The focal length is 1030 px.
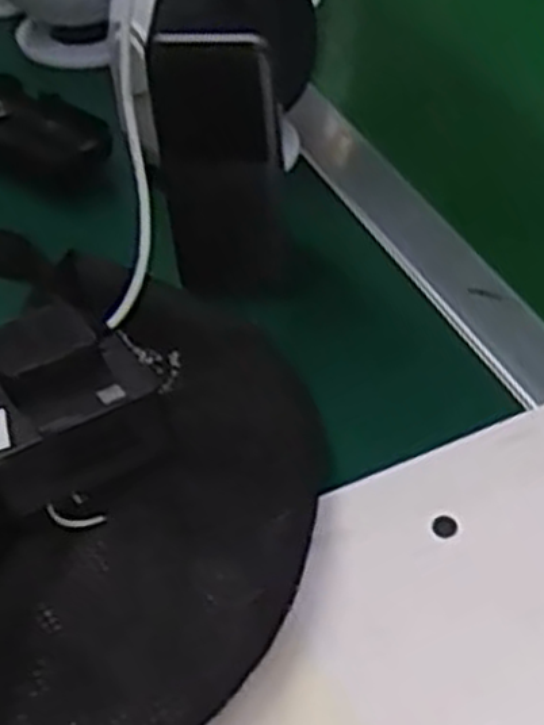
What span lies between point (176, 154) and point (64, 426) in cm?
14.2

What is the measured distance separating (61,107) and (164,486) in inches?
12.03

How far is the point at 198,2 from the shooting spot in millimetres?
474

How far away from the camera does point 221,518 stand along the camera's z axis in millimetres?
405

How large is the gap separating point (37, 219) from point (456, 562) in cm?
29.7

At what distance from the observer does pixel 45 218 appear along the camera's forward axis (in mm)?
564

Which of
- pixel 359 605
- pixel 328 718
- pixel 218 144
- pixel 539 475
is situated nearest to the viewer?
pixel 328 718

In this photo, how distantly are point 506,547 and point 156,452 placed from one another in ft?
0.490

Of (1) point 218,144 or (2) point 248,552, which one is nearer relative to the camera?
(2) point 248,552

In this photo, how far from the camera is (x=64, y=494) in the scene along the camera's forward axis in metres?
0.422

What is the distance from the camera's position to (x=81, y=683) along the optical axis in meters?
0.359

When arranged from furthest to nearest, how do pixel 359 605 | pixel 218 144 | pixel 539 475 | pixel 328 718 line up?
1. pixel 218 144
2. pixel 539 475
3. pixel 359 605
4. pixel 328 718

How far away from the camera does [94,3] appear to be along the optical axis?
0.708 m

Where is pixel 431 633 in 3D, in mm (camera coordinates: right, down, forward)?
(60, 103, 379)

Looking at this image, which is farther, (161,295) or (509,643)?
(161,295)

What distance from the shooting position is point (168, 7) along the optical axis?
485 mm

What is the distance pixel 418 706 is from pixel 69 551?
147 mm

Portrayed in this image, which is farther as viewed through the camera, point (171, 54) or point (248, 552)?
point (171, 54)

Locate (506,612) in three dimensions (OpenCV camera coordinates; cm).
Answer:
(9.2, 9.7, 38.8)

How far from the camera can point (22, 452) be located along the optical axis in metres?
0.408

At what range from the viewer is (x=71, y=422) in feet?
1.363

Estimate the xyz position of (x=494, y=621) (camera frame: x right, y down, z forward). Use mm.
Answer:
(86, 100, 385)

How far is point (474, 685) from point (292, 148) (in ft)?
1.220
